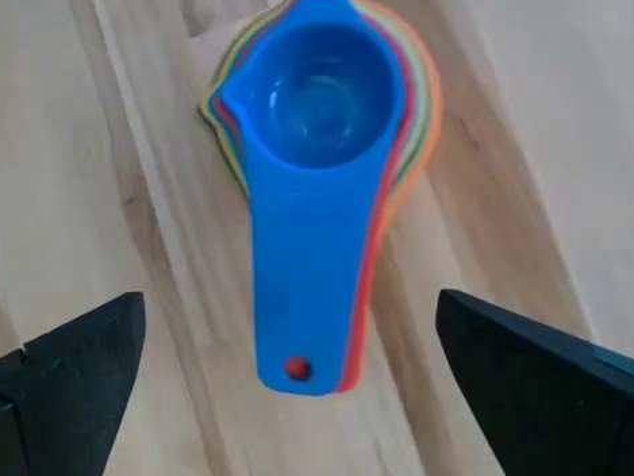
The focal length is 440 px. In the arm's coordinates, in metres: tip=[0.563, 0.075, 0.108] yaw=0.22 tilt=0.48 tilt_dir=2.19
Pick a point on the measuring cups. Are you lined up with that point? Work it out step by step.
Measuring cups: pixel (314, 111)
Where the gripper would land: (307, 298)
Gap right in the picture ≈ 0.002 m
Gap up in the picture ≈ 0.063 m
Picture right, in the arm's axes = (cos(yaw), sin(yaw)) = (cos(0.22), sin(0.22)) = (0.976, 0.218)
Picture up, in the arm's axes = (-sin(yaw), cos(yaw)) = (-0.218, 0.976)
Move = gap right * picture right + gap up * picture up = 0.002 * (0.976, 0.218) + 0.063 * (-0.218, 0.976) = (-0.012, 0.062) m
Target = tip + move = (0.563, 0.075) + (-0.012, 0.062) = (0.551, 0.137) m
Distance to move = sqrt((-0.012)^2 + 0.062^2) = 0.063 m
Lined up (within 0.02 m)? 0.063 >= 0.02, so no
